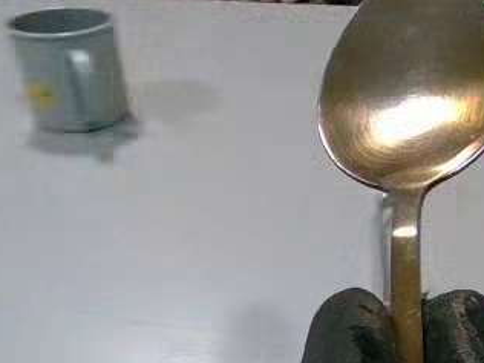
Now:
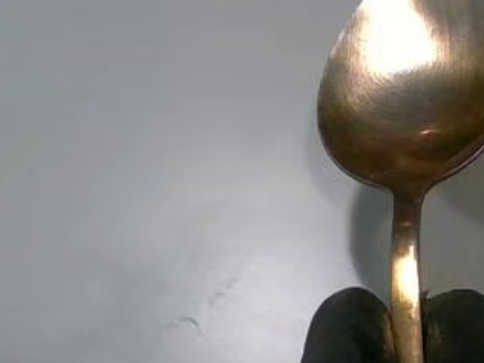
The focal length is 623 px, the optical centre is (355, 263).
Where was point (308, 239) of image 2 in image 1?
[324, 216]
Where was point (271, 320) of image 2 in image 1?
[315, 235]
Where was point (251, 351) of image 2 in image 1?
[310, 242]
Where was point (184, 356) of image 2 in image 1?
[287, 244]
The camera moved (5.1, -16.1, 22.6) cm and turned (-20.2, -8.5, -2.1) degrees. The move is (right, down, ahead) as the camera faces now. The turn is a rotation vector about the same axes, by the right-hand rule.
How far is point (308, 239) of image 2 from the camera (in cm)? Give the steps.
Match in image 1: (324, 216)
Lens distortion: small
Corrected for the turn = (324, 216) rotated by (20.2, 8.5, 2.1) degrees = (425, -22)
Shift in y = -22 - 239 = -261 px
Pixels from centre = -22 - 263 = -285 px
Depth = (focal length * move down - pixels from centre * move ahead) / shift = (623 * (-16.1) - (-285) * 22.6) / (-261) = (-10030.3 - (-6441)) / (-261) = -3589.3 / (-261) = 13.8 cm
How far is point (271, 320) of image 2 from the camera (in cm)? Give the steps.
Match in image 1: (315, 235)
Lens distortion: small
Corrected for the turn = (315, 235) rotated by (20.2, 8.5, 2.1) degrees = (415, 1)
Shift in y = 1 - 320 = -319 px
Pixels from centre = 1 - 263 = -262 px
Depth = (focal length * move down - pixels from centre * move ahead) / shift = (623 * (-16.1) - (-262) * 22.6) / (-319) = (-10030.3 - (-5921.2)) / (-319) = -4109.1 / (-319) = 12.9 cm
